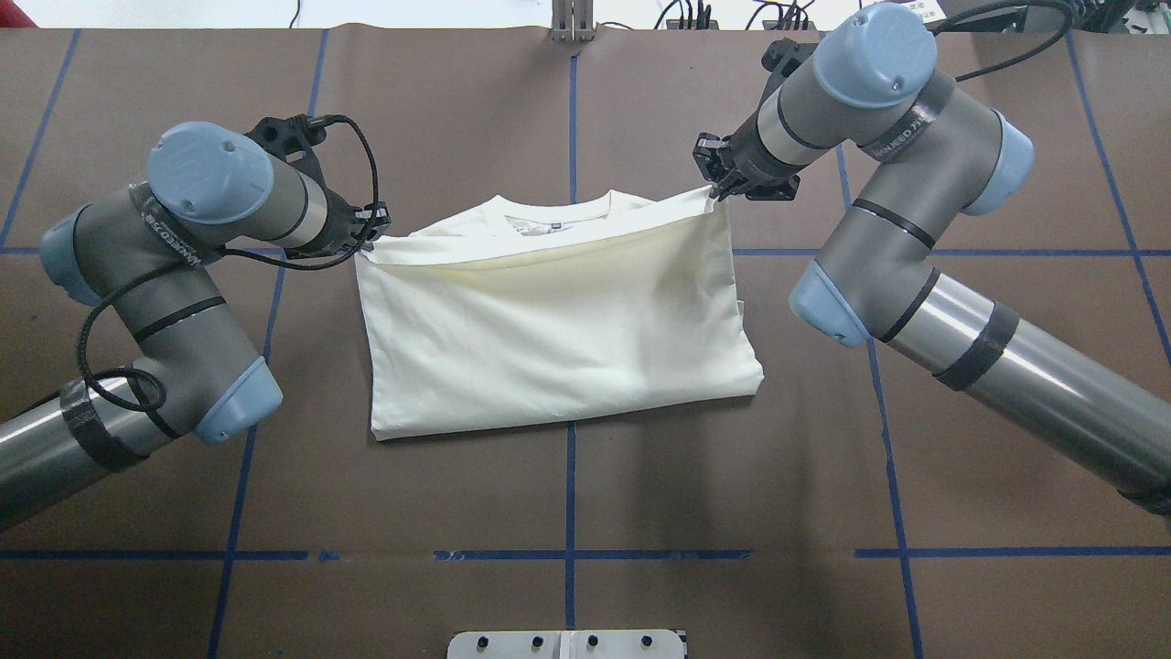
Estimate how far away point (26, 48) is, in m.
1.022
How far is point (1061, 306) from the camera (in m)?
0.877
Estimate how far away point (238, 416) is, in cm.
53.5
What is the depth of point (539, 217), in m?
0.912
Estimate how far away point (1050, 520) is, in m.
0.779
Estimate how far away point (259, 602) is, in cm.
73.3
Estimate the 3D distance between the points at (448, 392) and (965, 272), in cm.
72.4
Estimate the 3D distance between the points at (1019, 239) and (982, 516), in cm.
40.2
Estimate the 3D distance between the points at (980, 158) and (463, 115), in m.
0.718
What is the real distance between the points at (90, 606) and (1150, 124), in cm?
158.6
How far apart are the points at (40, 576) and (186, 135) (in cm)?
59.8
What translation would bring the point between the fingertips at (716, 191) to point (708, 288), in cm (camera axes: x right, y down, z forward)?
0.1, 11.7, 5.7
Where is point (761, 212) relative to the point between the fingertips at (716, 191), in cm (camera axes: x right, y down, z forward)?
9.2, 0.2, 13.4
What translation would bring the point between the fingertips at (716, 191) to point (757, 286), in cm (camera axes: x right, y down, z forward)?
7.6, 11.1, 9.3
